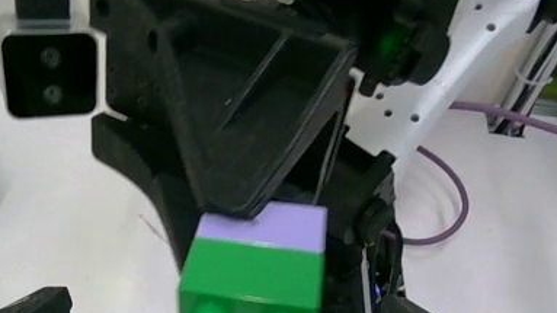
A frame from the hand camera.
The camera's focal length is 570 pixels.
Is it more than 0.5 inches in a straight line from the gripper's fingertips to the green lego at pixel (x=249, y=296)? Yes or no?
Yes.
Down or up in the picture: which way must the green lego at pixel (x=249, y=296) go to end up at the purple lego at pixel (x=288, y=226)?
Up.
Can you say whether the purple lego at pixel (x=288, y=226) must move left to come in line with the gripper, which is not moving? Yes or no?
Yes.
